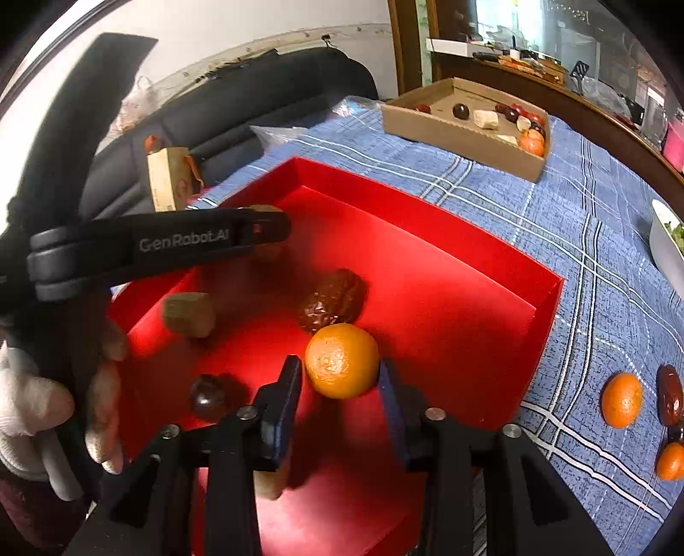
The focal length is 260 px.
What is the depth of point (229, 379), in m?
0.140
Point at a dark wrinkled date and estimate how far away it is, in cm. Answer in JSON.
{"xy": [334, 299], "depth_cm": 13.9}
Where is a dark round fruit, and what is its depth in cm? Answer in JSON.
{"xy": [210, 397], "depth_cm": 11.4}
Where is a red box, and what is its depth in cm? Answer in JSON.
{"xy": [470, 247], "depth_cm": 15.0}
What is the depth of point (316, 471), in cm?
10.7
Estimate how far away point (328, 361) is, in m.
0.111
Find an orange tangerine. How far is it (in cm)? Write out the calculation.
Location: (342, 361)
Edge pixels: (332, 324), (353, 398)
Apparent span = √((353 - 332)² + (398 - 324)²) = 77 px
True span ≈ 3.5 cm
Depth = focal length × true span / apparent span = 260 × 3.5 / 77 = 11.8 cm
